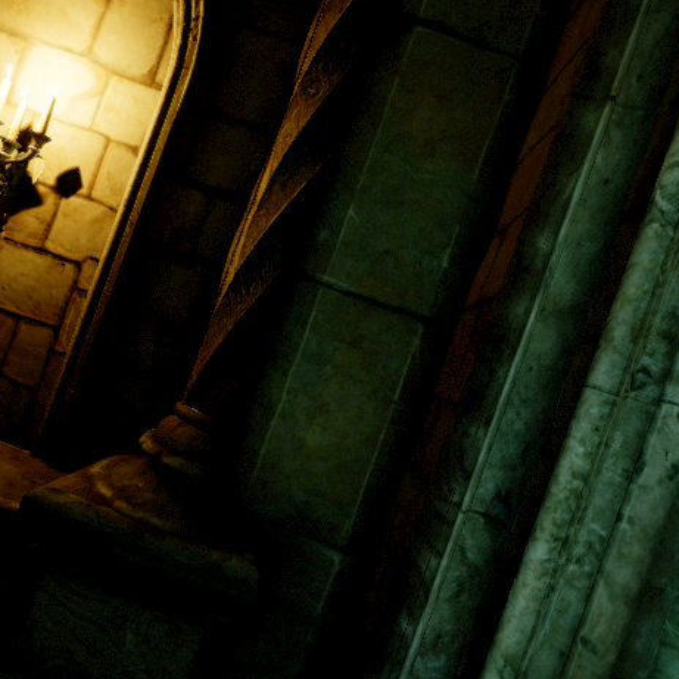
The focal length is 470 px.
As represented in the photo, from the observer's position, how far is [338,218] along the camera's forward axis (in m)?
2.39

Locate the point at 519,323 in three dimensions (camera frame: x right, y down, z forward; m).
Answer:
(0.55, -0.05, 1.46)

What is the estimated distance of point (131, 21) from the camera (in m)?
3.24

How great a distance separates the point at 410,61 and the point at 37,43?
2.61 metres

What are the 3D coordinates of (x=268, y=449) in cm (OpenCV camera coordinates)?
(-35, 56, 233)

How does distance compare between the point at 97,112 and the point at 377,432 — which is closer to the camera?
the point at 377,432

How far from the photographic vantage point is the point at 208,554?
2.08 meters

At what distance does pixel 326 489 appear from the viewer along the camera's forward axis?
2.32 m

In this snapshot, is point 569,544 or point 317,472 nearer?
point 569,544

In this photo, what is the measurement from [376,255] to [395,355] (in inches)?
20.1

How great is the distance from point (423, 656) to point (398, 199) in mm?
1930

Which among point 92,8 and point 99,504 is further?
point 92,8

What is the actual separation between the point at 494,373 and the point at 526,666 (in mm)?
757

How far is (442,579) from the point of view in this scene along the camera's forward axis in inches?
54.6

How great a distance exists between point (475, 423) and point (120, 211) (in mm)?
2580

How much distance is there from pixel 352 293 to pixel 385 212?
1.43 feet

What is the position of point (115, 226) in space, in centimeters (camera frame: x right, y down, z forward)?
(-141, -71, 295)

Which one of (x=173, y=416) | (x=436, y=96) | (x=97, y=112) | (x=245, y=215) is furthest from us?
(x=97, y=112)

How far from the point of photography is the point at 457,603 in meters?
1.38

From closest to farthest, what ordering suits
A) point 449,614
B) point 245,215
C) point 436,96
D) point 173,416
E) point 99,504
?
point 449,614 < point 99,504 < point 436,96 < point 173,416 < point 245,215

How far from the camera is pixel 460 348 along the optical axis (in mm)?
2013

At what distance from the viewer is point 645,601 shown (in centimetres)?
88

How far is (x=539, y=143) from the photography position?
6.42ft
